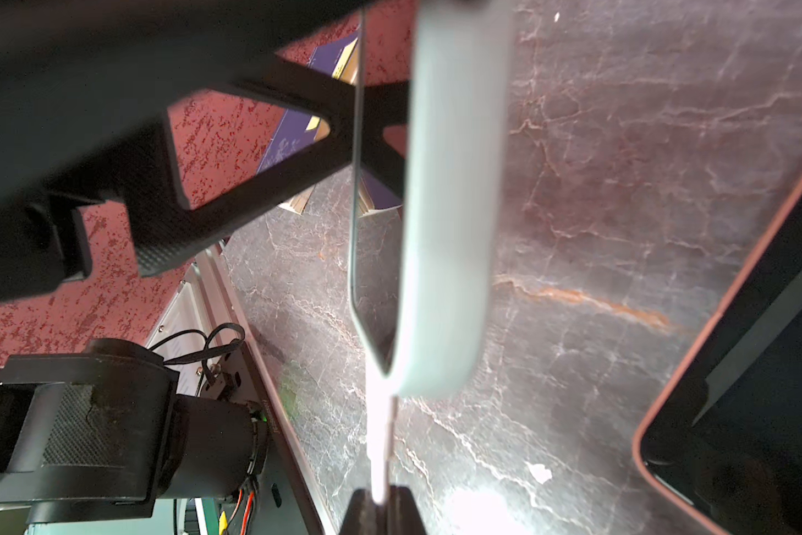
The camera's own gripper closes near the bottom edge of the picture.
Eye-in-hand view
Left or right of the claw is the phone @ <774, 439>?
Right, no doubt.
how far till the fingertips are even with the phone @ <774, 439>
That'd be 2.5 centimetres.
